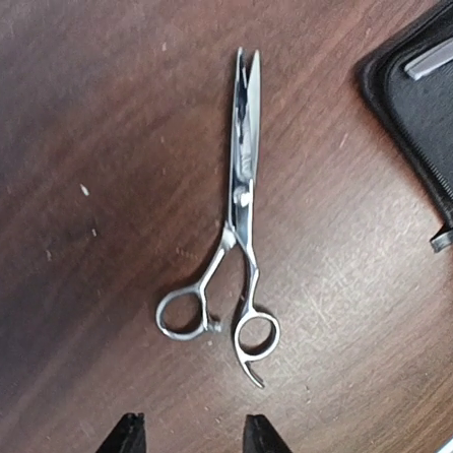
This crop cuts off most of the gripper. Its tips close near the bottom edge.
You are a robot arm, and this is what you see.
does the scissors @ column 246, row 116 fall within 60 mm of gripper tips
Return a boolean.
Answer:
False
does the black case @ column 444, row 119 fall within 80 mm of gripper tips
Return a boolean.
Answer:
False
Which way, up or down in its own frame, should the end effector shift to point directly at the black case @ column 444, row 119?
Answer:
Up
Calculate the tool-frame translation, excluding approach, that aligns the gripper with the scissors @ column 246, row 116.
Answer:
Right: 24 mm, then up: 84 mm
